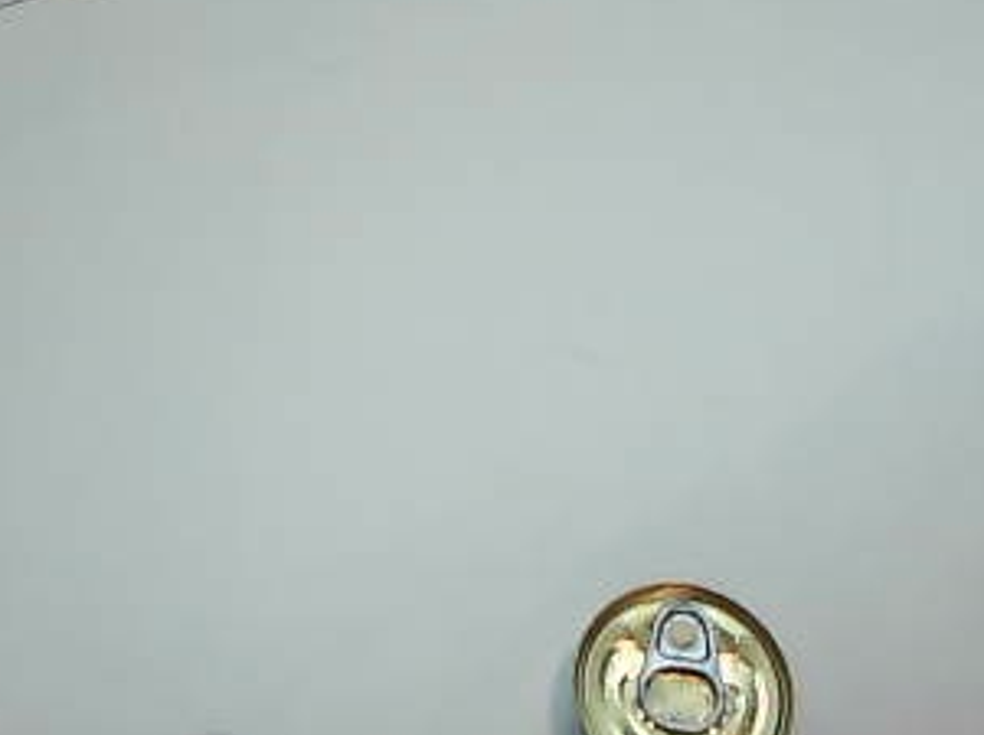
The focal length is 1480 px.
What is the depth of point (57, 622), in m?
0.437
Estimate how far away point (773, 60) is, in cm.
54.4
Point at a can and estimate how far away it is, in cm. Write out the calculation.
Pixel: (678, 671)
Edge pixels: (576, 708), (792, 708)
Size in pixels = 792 − 576 = 216 px
Physical size ≈ 4.8 cm
Distance from the camera = focal length × physical size / size in pixels = 1480 × 4.8 / 216 = 32.9 cm
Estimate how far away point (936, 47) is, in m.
0.541
